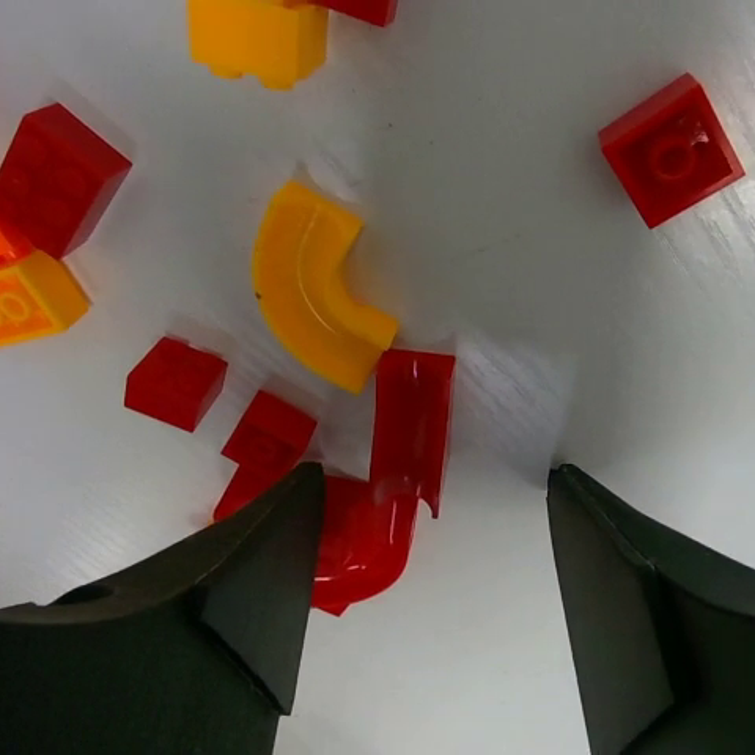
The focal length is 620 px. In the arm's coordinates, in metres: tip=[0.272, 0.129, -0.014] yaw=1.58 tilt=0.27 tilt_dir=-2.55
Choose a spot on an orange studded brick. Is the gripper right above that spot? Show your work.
Orange studded brick: pixel (2, 302)
Where the gripper would land: (434, 474)
Error right in the image ≈ -0.091 m
Error up in the image ≈ 0.043 m
Image right, in the arm's axes = (cos(yaw), sin(yaw)) = (cos(1.58), sin(1.58)) = (-0.009, 1.000)
Image up, in the arm's axes = (-sin(yaw), cos(yaw)) = (-1.000, -0.009)
Move = error right × image right + error up × image up = -0.091 × (-0.009, 1.000) + 0.043 × (-1.000, -0.009) = (-0.042, -0.091) m
Target = tip + move = (0.272, 0.129) + (-0.042, -0.091) = (0.230, 0.038) m
Distance to move = √((-0.042)² + (-0.091)²) = 0.100 m
Lined up (within 0.02 m)? 0.100 ≥ 0.02, so no
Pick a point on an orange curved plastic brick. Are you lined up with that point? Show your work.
Orange curved plastic brick: pixel (309, 282)
Where the gripper would land: (434, 474)
Error right in the image ≈ -0.024 m
Error up in the image ≈ 0.051 m
Image right, in the arm's axes = (cos(yaw), sin(yaw)) = (cos(1.58), sin(1.58)) = (-0.009, 1.000)
Image up, in the arm's axes = (-sin(yaw), cos(yaw)) = (-1.000, -0.009)
Move = error right × image right + error up × image up = -0.024 × (-0.009, 1.000) + 0.051 × (-1.000, -0.009) = (-0.051, -0.024) m
Target = tip + move = (0.272, 0.129) + (-0.051, -0.024) = (0.221, 0.105) m
Distance to move = √((-0.051)² + (-0.024)²) = 0.056 m
Lined up (within 0.02 m)? 0.056 ≥ 0.02, so no
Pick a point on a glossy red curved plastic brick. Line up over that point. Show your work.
Glossy red curved plastic brick: pixel (403, 431)
Where the gripper would land: (434, 474)
Error right in the image ≈ -0.007 m
Error up in the image ≈ 0.013 m
Image right, in the arm's axes = (cos(yaw), sin(yaw)) = (cos(1.58), sin(1.58)) = (-0.009, 1.000)
Image up, in the arm's axes = (-sin(yaw), cos(yaw)) = (-1.000, -0.009)
Move = error right × image right + error up × image up = -0.007 × (-0.009, 1.000) + 0.013 × (-1.000, -0.009) = (-0.013, -0.007) m
Target = tip + move = (0.272, 0.129) + (-0.013, -0.007) = (0.259, 0.122) m
Distance to move = √((-0.013)² + (-0.007)²) = 0.015 m
Already lined up (within 0.02 m)? 0.015 < 0.02, so yes
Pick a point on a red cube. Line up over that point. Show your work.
Red cube: pixel (57, 178)
Where the gripper would land: (434, 474)
Error right in the image ≈ -0.068 m
Error up in the image ≈ 0.070 m
Image right, in the arm's axes = (cos(yaw), sin(yaw)) = (cos(1.58), sin(1.58)) = (-0.009, 1.000)
Image up, in the arm's axes = (-sin(yaw), cos(yaw)) = (-1.000, -0.009)
Move = error right × image right + error up × image up = -0.068 × (-0.009, 1.000) + 0.070 × (-1.000, -0.009) = (-0.069, -0.069) m
Target = tip + move = (0.272, 0.129) + (-0.069, -0.069) = (0.203, 0.060) m
Distance to move = √((-0.069)² + (-0.069)²) = 0.098 m
Already lined up (within 0.02 m)? 0.098 ≥ 0.02, so no
